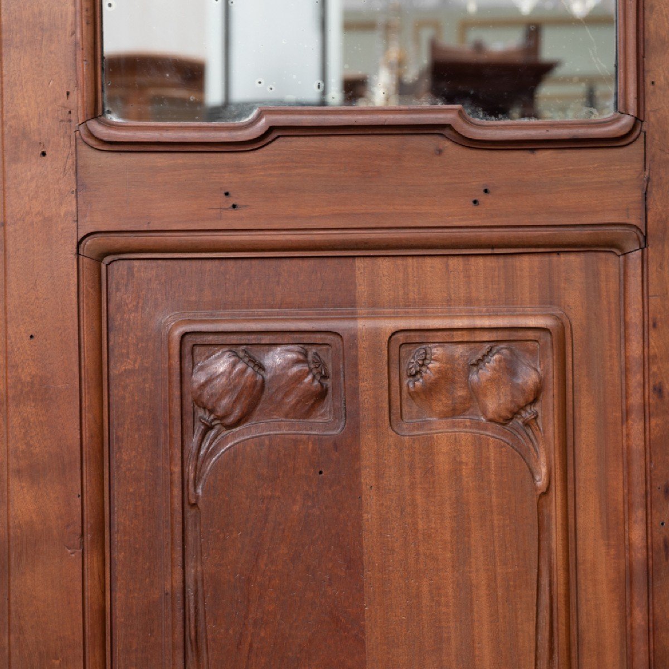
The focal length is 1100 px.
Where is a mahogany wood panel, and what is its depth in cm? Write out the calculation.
Location: (358, 187)
Edges: (81, 191), (643, 183)
Apparent span = √((643 − 81)² + (191 − 183)²) = 562 px
True span ≈ 44.9 cm
Distance from the camera = focal length × true span / apparent span = 1100 × 44.9 / 562 = 87.9 cm
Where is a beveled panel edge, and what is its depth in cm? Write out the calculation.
Location: (368, 240)
Edges: (79, 247), (641, 235)
Apparent span = √((641 − 79)² + (247 − 235)²) = 562 px
True span ≈ 45.1 cm
Distance from the camera = focal length × true span / apparent span = 1100 × 45.1 / 562 = 88.3 cm
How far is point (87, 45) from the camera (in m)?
0.874
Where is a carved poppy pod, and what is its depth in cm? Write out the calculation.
Location: (228, 385)
Edges: (213, 414), (247, 351)
Apparent span = √((247 − 213)² + (414 − 351)²) = 72 px
True span ≈ 5.7 cm
Distance from the camera = focal length × true span / apparent span = 1100 × 5.7 / 72 = 87.1 cm
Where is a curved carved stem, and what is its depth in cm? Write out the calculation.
Location: (194, 458)
Edges: (188, 502), (201, 417)
Apparent span = √((201 − 188)² + (502 − 417)²) = 86 px
True span ≈ 6.9 cm
Distance from the camera = focal length × true span / apparent span = 1100 × 6.9 / 86 = 88.3 cm
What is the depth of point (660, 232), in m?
0.886
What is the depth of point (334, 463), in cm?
88.6
